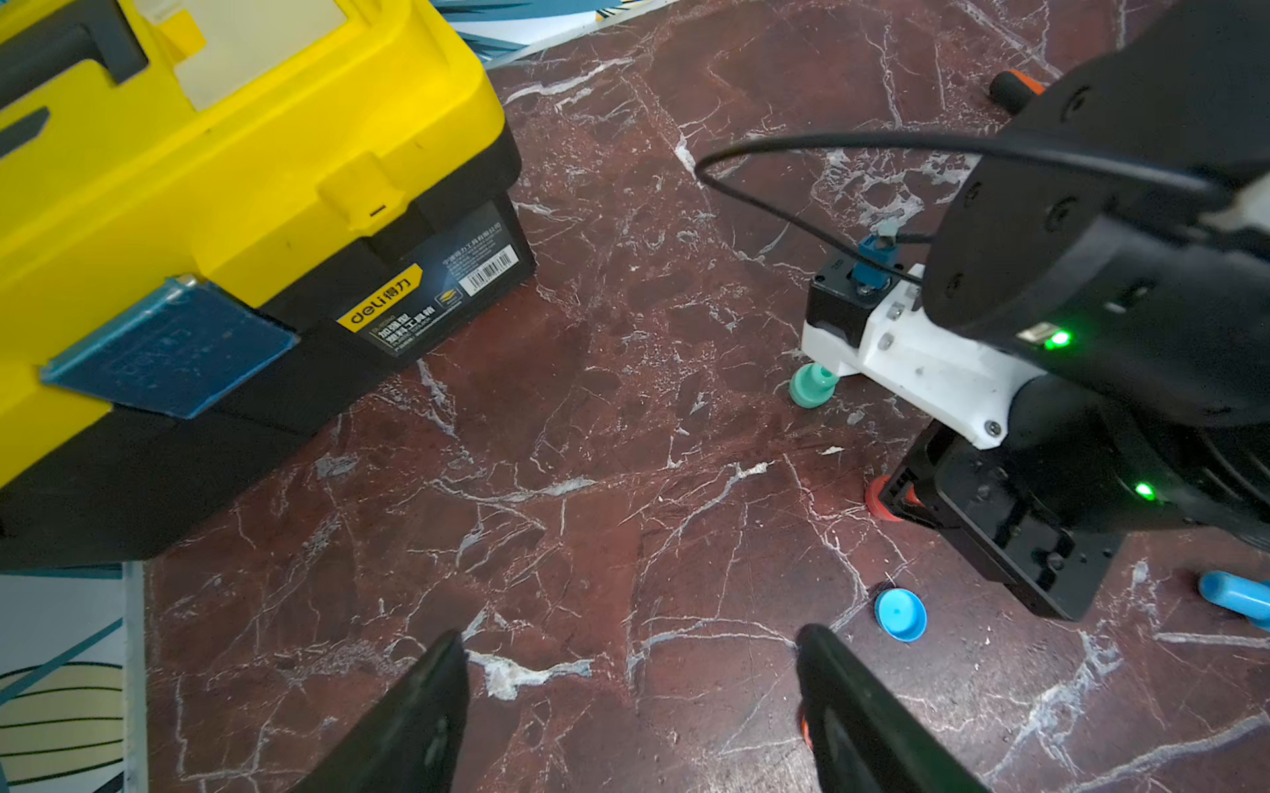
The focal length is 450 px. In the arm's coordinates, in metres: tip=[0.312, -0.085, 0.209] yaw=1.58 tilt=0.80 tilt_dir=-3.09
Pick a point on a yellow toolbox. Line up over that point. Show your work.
Yellow toolbox: pixel (262, 163)
Where the gripper would land: (646, 587)
Offset right in the image ≈ -0.150 m
Offset up in the image ≈ 0.155 m
Image right, in the arm's axes = (cos(yaw), sin(yaw)) = (cos(1.58), sin(1.58)) = (-0.009, 1.000)
Image up, in the arm's axes = (-sin(yaw), cos(yaw)) = (-1.000, -0.009)
Move = offset right × image right + offset up × image up = -0.150 × (-0.009, 1.000) + 0.155 × (-1.000, -0.009) = (-0.154, -0.151) m
Goal = tip + move = (0.312, -0.085) + (-0.154, -0.151) = (0.158, -0.236) m
Distance to move = √((-0.154)² + (-0.151)²) = 0.216 m
Lined up already (within 0.02 m)? 0.216 ≥ 0.02, so no
